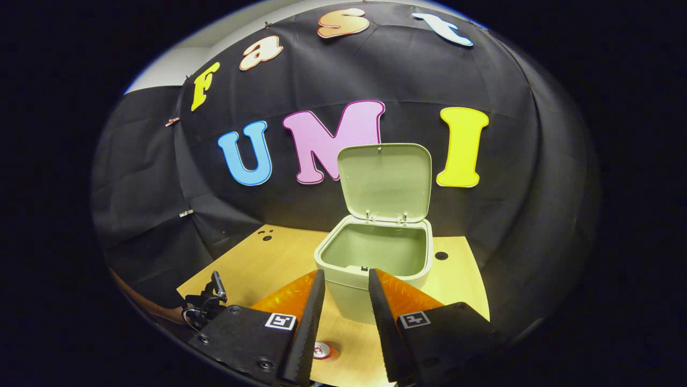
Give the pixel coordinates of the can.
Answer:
(321,350)

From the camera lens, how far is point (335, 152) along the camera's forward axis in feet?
1.807

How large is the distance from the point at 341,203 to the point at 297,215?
26.6 centimetres

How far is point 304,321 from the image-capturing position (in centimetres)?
6.8

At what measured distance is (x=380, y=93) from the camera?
0.406 metres

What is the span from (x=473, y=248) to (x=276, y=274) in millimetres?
843

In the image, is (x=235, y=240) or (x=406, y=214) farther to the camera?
(x=235, y=240)

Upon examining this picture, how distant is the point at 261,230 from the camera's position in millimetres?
931

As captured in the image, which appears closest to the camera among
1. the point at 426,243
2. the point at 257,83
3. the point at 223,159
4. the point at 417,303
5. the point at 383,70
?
the point at 417,303

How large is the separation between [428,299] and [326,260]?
0.844 feet

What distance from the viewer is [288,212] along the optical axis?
0.818 meters

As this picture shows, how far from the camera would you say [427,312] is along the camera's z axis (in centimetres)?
6.4

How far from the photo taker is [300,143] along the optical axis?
0.563 meters

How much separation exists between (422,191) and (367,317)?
1.107 feet

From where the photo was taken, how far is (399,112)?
422mm

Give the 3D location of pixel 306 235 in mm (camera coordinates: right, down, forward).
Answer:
(-192, 201, 849)

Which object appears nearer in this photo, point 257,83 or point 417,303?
point 417,303

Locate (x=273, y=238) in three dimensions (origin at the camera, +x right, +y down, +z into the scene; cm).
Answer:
(-36.6, 22.7, 83.8)
